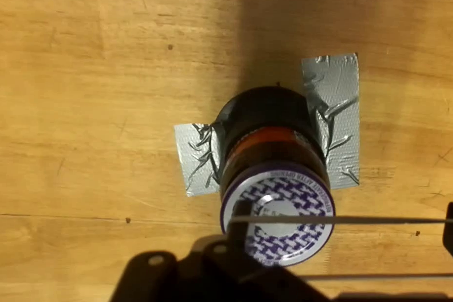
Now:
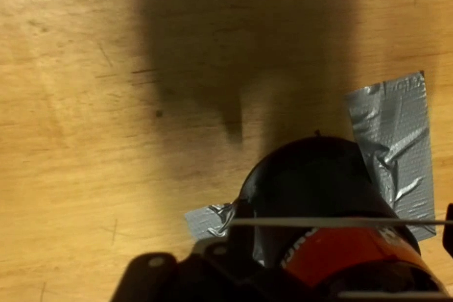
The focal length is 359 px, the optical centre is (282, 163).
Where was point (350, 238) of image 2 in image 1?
[272, 130]
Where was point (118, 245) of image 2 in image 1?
[122, 140]
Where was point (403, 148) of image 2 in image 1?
[338, 108]
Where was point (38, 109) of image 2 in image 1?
[91, 27]
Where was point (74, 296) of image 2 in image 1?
[82, 175]
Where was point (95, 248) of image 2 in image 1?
[106, 139]
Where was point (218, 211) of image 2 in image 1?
[199, 128]
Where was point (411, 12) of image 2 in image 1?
[351, 10]
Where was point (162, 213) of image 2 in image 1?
[158, 122]
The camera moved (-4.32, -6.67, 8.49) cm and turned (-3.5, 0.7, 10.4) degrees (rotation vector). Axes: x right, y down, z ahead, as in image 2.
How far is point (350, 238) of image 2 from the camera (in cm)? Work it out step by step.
In image 1: (272, 130)
Lens distortion: small
Corrected for the turn = (272, 130) rotated by (3.5, -0.7, -10.4) degrees = (260, 111)
Parallax in y = 111 − 238 = -127 px
Pixels from centre = 111 − 163 = -52 px
Depth = (focal length × move down − pixels from centre × move ahead) / parallax = (359 × (-6.67) − (-52) × 8.49) / (-127) = (-2394.53 − (-441.48)) / (-127) = -1953.05 / (-127) = 15.4 cm
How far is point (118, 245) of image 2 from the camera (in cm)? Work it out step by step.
In image 1: (122, 140)
Lens distortion: small
Corrected for the turn = (122, 140) rotated by (3.5, -0.7, -10.4) degrees = (113, 148)
Parallax in y = 148 − 245 = -97 px
Pixels from centre = 148 − 163 = -15 px
Depth = (focal length × move down − pixels from centre × move ahead) / parallax = (359 × (-6.67) − (-15) × 8.49) / (-97) = (-2394.53 − (-127.35)) / (-97) = -2267.18 / (-97) = 23.4 cm
